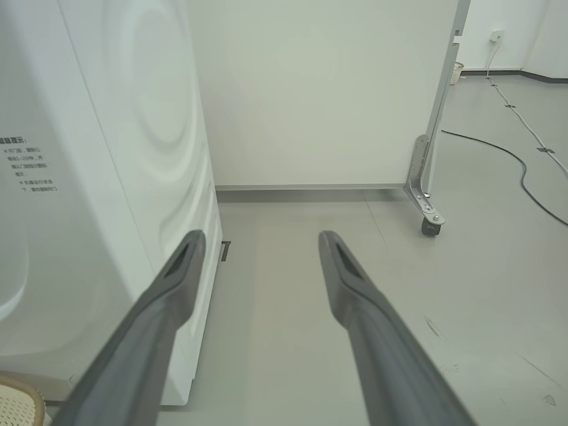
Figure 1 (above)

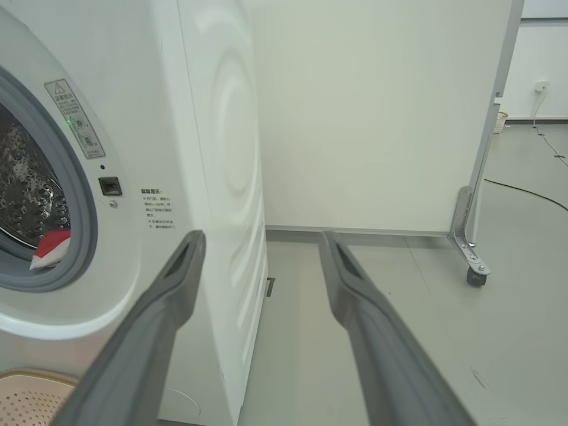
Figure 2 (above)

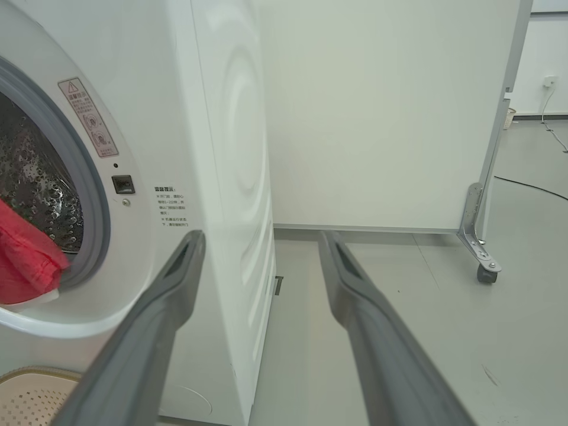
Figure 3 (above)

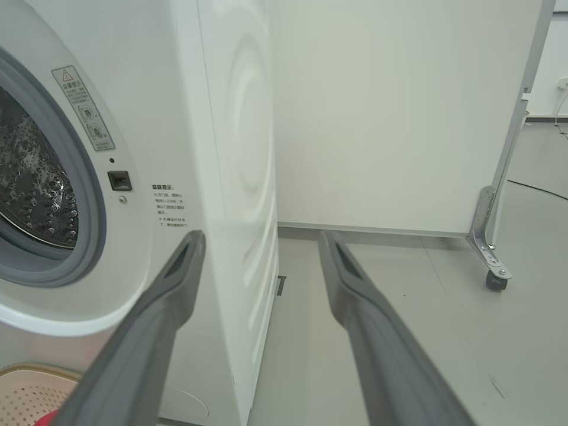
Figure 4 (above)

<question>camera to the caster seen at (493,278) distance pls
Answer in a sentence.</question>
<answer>The distance from the camera to the caster seen at (493,278) is 0.799 metres.</answer>
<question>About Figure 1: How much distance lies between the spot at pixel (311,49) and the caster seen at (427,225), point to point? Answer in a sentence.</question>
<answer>The caster seen at (427,225) lies at a distance from the spot at pixel (311,49) of about 0.541 metres.</answer>
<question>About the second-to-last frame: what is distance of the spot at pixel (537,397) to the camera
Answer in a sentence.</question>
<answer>From the lens, the spot at pixel (537,397) is about 0.542 metres away.</answer>
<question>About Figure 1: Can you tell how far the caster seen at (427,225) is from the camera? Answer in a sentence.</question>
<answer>From where the picture was taken, the caster seen at (427,225) is about 0.831 metres away.</answer>
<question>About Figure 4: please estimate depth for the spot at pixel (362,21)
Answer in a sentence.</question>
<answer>Looking through the camera, the spot at pixel (362,21) is about 0.735 metres away.</answer>
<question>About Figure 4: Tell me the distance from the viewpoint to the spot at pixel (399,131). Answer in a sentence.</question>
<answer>The distance from the camera to the spot at pixel (399,131) comes out to 0.828 metres.</answer>
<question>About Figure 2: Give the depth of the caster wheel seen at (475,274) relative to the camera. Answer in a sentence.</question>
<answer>In camera coordinates, the caster wheel seen at (475,274) has a depth of 0.827 metres.</answer>
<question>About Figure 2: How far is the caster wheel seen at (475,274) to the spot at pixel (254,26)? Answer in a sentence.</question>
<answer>The distance from the caster wheel seen at (475,274) to the spot at pixel (254,26) is 0.878 metres.</answer>
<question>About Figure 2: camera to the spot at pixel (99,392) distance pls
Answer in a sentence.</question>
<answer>The depth of the spot at pixel (99,392) is 0.050 metres.</answer>
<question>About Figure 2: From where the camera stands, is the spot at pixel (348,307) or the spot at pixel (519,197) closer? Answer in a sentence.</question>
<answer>Of the spot at pixel (348,307) and the spot at pixel (519,197), the camera is closer to the spot at pixel (348,307).</answer>
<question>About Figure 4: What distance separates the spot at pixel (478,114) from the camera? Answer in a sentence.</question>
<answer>The camera is separated from the spot at pixel (478,114) by 0.791 metres.</answer>
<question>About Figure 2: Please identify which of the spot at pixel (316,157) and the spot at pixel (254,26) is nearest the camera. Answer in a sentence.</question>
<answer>Looking at the spot at pixel (316,157) and the spot at pixel (254,26), the camera sits closer to the spot at pixel (254,26).</answer>
